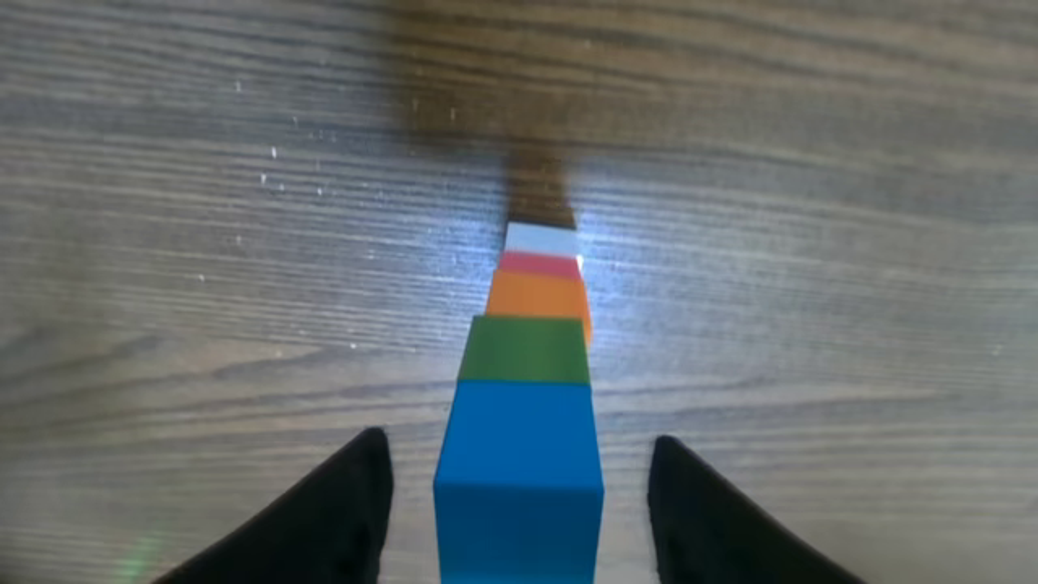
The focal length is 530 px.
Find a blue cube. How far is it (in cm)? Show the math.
Location: (516, 487)
Edges: (435, 482), (602, 482)
Size in the image = 602 − 435 = 167 px
Real size ≈ 2.6 cm
Distance = focal length × real size / size in the image = 530 × 2.6 / 167 = 8.3 cm
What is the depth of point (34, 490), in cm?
26.0
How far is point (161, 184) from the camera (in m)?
0.192
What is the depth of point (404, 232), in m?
0.197
